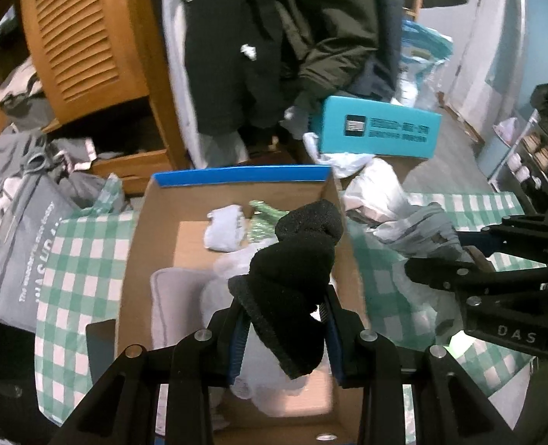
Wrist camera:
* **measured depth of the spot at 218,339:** 3.0 in
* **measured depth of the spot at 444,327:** 4.7 in
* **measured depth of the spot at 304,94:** 18.5 in
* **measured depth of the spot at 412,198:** 14.9 in
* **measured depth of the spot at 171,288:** 10.3 in
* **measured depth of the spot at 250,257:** 8.5 in
